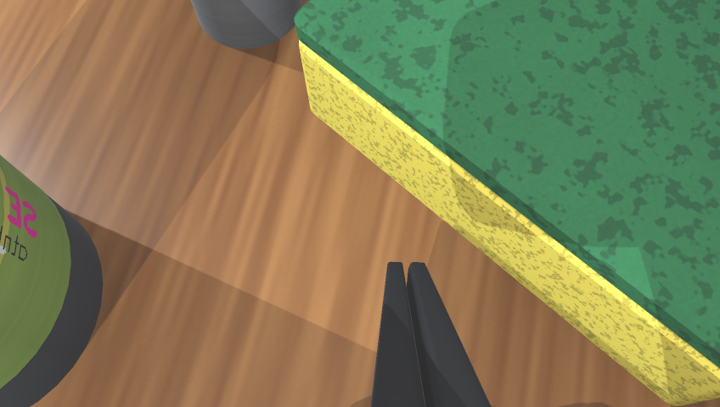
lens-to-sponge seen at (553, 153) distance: 4.0 in.
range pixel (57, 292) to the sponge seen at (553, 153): 3.5 in.
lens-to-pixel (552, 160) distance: 4.0 in.
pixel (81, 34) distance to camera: 6.1 in.
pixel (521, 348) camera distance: 4.8 in.
